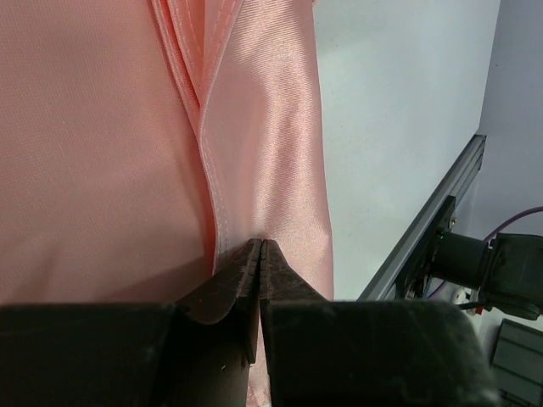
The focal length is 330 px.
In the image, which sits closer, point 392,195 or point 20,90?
point 20,90

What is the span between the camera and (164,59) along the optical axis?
0.323 ft

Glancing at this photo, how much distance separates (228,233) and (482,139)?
1.983ft

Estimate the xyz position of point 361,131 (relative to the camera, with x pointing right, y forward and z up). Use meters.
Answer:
(0.058, 0.217, 0.051)

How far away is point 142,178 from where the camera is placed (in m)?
0.10

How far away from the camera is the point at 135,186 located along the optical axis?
0.330ft

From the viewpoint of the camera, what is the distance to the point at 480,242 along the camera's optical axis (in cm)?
39.7

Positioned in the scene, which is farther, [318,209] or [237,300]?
[318,209]

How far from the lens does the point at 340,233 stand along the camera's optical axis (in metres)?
0.23

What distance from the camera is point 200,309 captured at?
73 millimetres

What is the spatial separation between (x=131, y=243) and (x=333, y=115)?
12.8 cm

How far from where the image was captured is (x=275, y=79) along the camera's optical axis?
13.3 centimetres

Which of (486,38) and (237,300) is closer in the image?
(237,300)

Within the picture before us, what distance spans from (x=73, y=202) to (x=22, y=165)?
0.048ft

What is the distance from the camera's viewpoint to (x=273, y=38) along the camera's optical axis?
0.13m

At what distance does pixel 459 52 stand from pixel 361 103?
0.23 meters

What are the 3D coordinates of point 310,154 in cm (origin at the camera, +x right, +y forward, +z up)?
(1.7, 15.4, 2.5)

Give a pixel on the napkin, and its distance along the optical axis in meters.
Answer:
[103, 127], 0.089 meters
